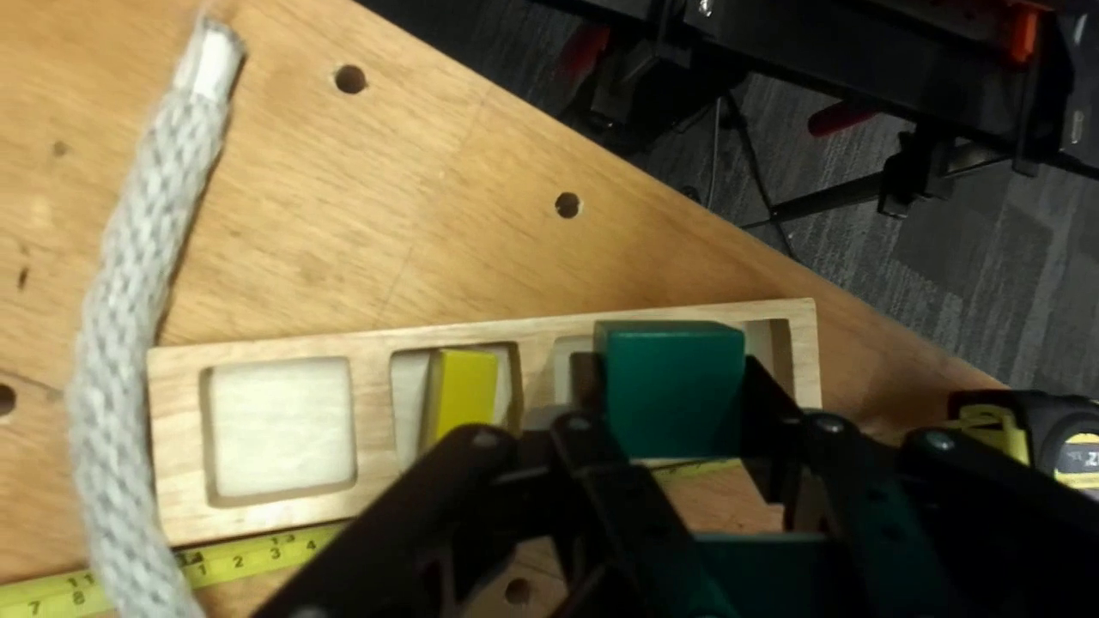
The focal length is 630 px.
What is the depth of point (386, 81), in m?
0.200
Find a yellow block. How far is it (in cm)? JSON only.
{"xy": [459, 400], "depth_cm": 17.3}
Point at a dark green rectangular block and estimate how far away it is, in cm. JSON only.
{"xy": [673, 361], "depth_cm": 15.2}
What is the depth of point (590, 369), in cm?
15.4
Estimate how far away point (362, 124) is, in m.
0.198
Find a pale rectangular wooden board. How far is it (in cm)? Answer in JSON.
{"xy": [776, 323], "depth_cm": 23.2}
